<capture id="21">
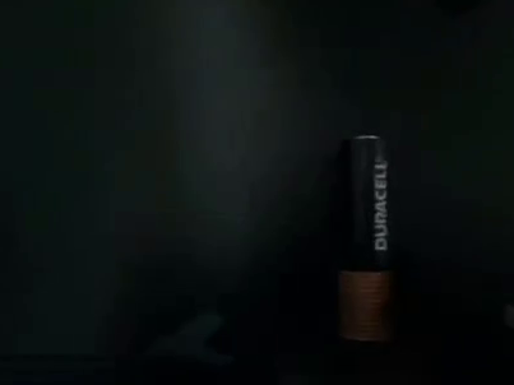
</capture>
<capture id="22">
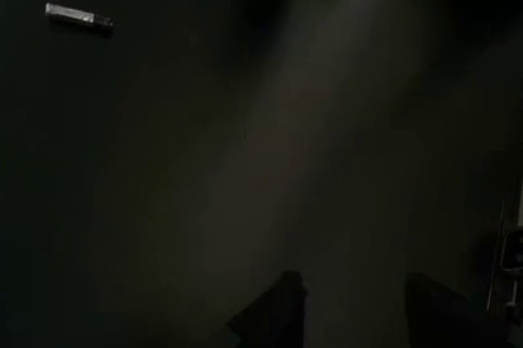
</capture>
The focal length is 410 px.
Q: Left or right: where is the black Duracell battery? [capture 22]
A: Left.
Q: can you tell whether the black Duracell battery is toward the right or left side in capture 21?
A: Right.
